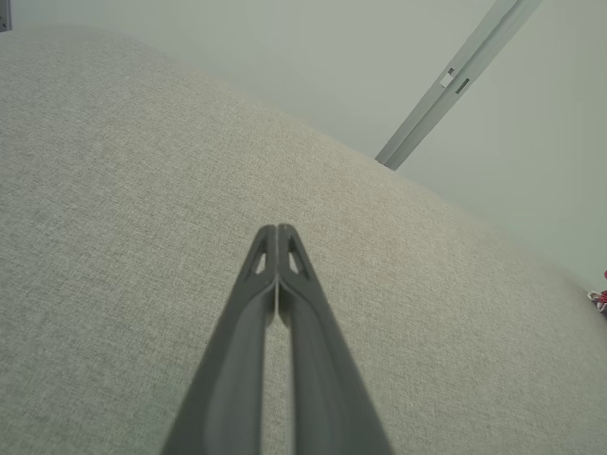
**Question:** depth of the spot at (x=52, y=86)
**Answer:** It's about 8.7 in away.

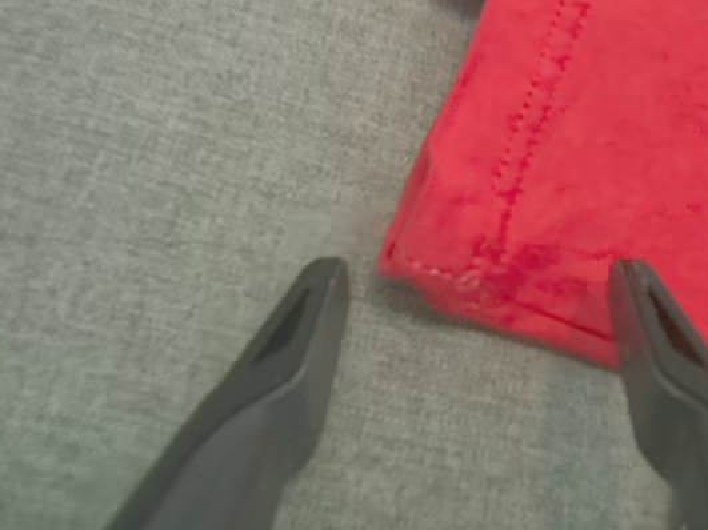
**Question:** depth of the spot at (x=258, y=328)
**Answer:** It's about 3.8 in away.

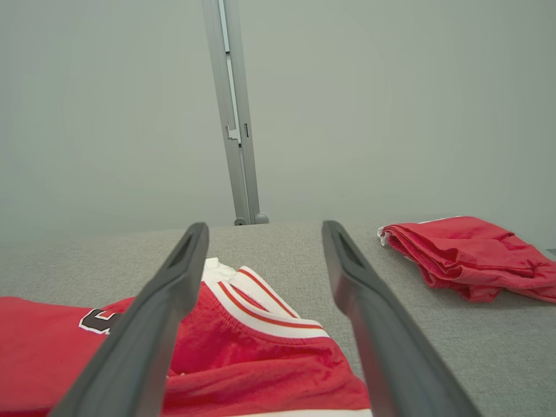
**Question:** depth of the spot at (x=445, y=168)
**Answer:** It's about 29.1 in away.

